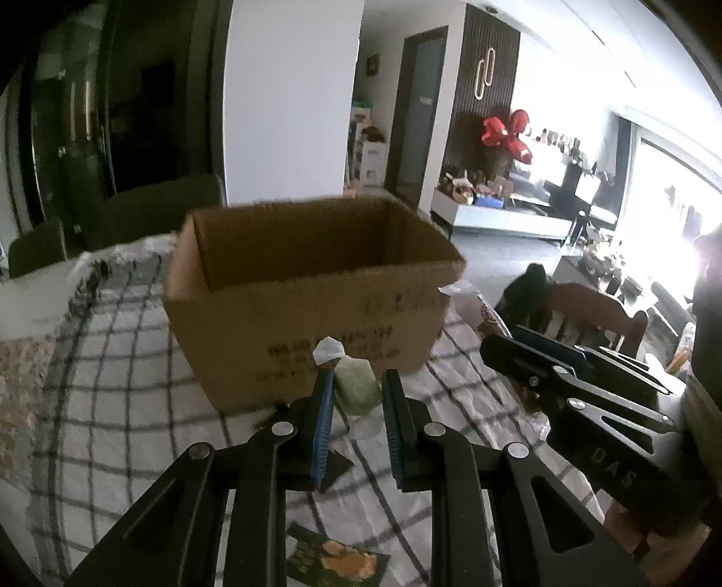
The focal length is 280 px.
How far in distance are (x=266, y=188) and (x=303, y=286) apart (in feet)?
4.07

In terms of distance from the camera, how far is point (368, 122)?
315.9 cm

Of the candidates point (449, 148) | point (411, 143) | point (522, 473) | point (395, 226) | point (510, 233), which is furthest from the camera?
point (411, 143)

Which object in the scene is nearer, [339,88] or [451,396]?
[451,396]

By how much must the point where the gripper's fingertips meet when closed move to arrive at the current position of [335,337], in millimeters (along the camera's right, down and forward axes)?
(-17, -11, 82)

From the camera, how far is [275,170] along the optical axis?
1160mm

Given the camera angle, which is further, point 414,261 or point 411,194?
point 411,194

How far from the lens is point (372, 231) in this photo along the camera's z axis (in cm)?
32.4

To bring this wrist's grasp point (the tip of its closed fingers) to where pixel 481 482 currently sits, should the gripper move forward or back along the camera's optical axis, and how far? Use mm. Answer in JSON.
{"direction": "back", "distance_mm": 66}

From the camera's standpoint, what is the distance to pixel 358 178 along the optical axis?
3.29 meters

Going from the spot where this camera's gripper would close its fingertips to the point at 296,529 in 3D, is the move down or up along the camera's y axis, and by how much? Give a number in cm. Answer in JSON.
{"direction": "down", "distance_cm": 13.5}

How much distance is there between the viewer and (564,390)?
91 millimetres

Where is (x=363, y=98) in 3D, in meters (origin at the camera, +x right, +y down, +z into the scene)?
(0.081, -3.082, 3.255)

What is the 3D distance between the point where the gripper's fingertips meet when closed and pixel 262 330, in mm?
85

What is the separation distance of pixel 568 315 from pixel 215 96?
1429 millimetres

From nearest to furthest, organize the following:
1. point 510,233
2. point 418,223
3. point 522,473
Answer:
point 522,473
point 418,223
point 510,233

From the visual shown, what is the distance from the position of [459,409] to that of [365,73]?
4573mm

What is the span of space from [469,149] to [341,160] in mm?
1547

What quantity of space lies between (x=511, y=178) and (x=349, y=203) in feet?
9.08

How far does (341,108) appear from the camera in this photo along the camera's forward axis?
3.439 feet

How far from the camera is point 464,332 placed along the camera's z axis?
14.25 inches

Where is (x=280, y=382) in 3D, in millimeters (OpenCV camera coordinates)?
(-67, 66, 231)

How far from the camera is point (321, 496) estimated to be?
19.2 cm

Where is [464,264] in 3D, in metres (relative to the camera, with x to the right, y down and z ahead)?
(0.085, -0.034, 0.208)

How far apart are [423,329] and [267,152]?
3.973 ft

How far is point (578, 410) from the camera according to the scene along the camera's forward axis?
7.2 centimetres

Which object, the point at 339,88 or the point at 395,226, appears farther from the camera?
the point at 339,88
